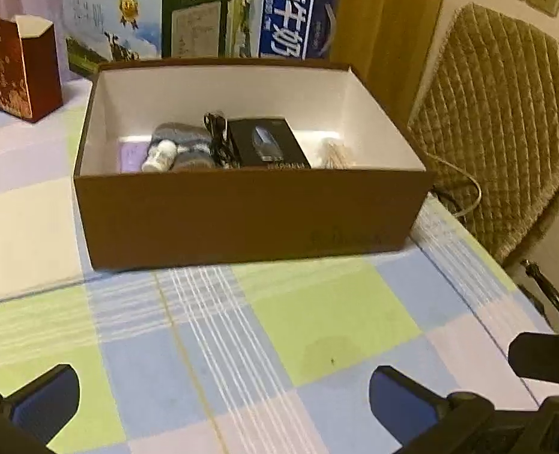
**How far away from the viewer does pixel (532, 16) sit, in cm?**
Roughly 78 centimetres from the viewpoint.

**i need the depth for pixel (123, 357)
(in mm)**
Maybe 358 millimetres.

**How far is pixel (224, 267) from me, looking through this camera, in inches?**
Approximately 18 inches.

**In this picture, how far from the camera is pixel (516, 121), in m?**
Looks like 0.84 metres.

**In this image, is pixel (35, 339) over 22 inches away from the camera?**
no

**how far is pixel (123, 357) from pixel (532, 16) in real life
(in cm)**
I'd say 99 centimetres.

